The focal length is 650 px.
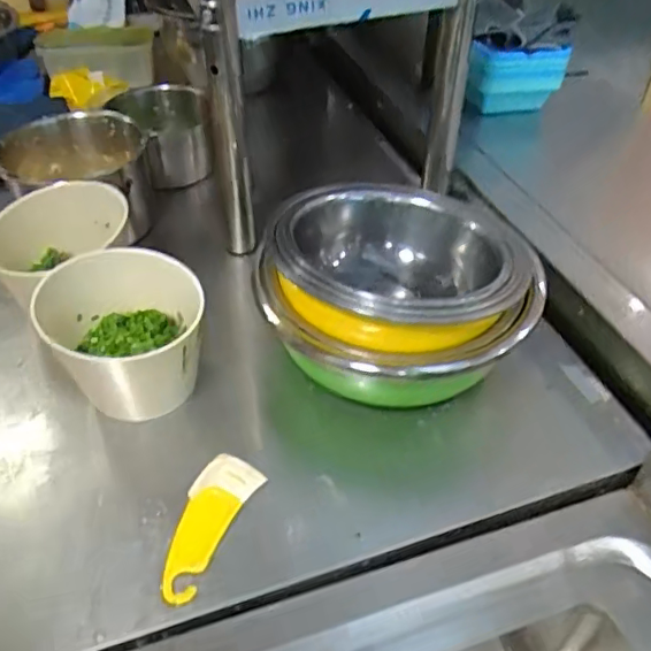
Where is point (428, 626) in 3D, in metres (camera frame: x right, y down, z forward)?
(0.078, 0.228, 0.492)

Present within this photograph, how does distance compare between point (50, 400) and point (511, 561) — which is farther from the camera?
point (50, 400)

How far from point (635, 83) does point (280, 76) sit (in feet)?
2.19

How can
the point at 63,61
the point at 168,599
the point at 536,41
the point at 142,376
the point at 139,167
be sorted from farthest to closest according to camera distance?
the point at 63,61, the point at 536,41, the point at 139,167, the point at 142,376, the point at 168,599

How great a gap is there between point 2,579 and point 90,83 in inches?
29.69

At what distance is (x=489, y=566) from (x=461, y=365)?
16.3 centimetres

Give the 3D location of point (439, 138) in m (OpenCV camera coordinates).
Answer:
(0.147, -0.239, 0.833)

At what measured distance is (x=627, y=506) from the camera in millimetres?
566

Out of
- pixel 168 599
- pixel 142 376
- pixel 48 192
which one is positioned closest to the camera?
pixel 168 599

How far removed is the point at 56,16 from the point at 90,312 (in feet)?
2.83

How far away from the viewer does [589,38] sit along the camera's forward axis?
45.40 inches

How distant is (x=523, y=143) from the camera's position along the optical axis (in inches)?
39.65

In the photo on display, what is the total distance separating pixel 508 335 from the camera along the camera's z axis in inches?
22.26

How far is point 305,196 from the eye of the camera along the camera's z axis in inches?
25.40

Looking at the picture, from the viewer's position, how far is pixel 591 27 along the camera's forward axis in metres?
1.14

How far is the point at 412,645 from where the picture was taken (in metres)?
0.48

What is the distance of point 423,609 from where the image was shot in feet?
1.64

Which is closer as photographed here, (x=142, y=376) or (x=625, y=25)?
(x=142, y=376)

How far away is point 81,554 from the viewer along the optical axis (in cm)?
50.1

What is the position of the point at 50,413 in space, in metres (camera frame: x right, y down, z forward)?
(-0.262, 0.084, 0.619)

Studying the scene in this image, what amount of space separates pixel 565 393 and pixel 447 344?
6.51 inches

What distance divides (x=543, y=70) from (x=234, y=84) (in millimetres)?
487

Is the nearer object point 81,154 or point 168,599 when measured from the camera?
point 168,599
